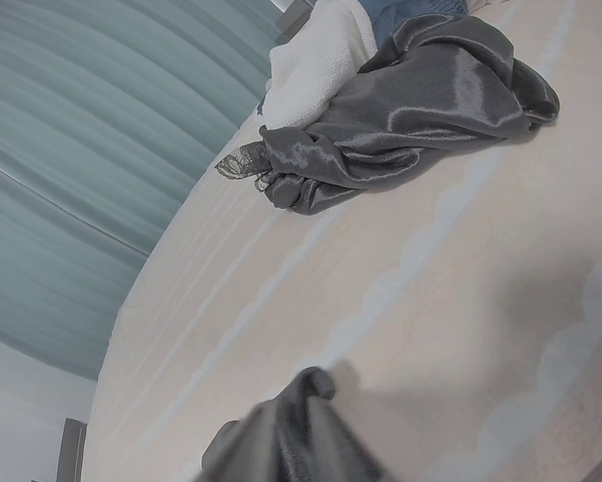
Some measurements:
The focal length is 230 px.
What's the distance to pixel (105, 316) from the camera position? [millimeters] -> About 1334 mm.
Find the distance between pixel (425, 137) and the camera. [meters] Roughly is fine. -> About 0.12 m.
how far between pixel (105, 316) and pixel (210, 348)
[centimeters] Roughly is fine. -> About 186 cm.
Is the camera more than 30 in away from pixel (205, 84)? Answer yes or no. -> Yes.
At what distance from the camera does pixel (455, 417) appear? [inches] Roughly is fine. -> About 2 in.
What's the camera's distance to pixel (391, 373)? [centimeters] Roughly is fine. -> About 8 cm.
